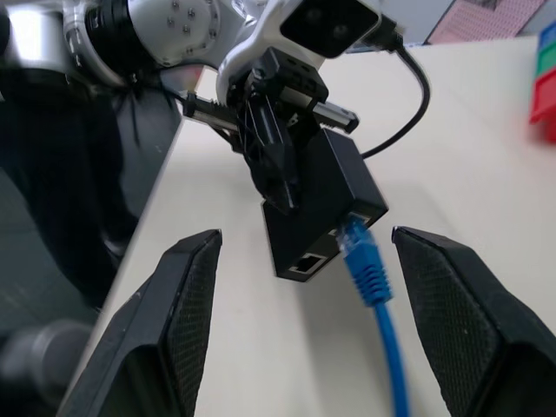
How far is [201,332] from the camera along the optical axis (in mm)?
78

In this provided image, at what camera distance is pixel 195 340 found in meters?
0.07

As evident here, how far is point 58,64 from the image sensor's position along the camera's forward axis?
0.841 ft

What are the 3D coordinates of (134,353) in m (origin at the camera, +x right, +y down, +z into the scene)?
(-0.024, 0.025, 0.058)

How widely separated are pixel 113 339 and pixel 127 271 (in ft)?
0.81

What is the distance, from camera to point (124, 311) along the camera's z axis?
65 millimetres

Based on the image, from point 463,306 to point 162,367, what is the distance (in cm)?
5.8

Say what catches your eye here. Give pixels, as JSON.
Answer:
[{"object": "cable", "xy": [373, 287]}]

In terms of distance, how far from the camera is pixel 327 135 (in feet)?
0.49

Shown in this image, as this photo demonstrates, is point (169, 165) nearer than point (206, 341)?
No

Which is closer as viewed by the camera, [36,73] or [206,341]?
[206,341]

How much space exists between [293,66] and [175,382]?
0.16 metres

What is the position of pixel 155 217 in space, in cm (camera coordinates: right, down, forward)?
(-11.2, 0.9, 32.6)

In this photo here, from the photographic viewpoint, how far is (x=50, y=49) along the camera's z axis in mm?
253

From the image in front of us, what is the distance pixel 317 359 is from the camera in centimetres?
20.8

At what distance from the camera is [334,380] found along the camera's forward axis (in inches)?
7.82

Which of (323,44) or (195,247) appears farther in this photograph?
(323,44)
